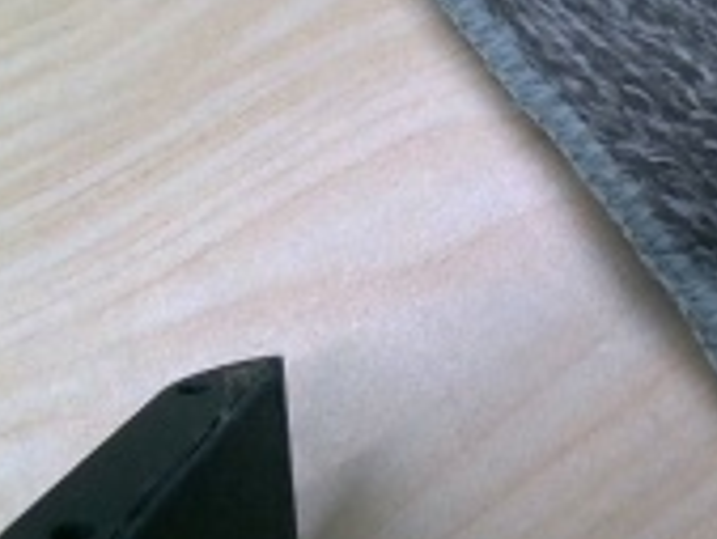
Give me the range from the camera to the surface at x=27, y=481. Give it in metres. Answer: Approximately 0.120 m
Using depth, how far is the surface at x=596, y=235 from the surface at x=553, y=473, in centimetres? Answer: Approximately 3.1 cm
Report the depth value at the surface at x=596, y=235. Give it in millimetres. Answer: Approximately 116 mm
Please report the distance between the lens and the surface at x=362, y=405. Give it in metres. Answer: Approximately 0.114 m
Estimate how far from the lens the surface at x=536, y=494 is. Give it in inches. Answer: Approximately 4.1 in
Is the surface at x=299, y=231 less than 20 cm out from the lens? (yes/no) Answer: Yes
